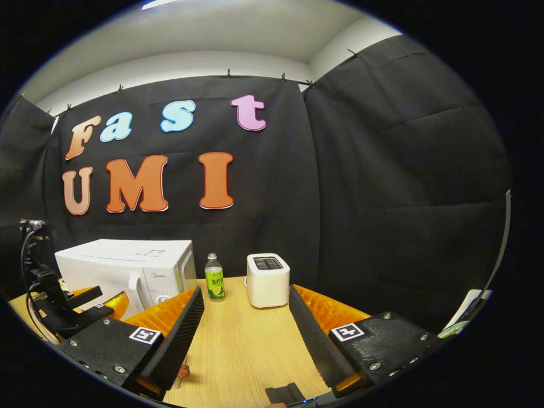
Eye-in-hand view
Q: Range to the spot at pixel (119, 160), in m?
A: 0.679 metres
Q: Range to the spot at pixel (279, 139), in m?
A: 0.955 metres
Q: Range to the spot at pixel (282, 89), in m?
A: 1.015 metres
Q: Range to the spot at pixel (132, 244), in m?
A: 0.463 metres
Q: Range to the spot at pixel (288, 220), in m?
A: 0.932 metres
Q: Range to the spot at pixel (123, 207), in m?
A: 0.685 metres
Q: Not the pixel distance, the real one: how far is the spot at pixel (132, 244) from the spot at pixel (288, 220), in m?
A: 0.727 metres
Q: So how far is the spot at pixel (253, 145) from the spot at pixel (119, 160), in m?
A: 0.736 metres
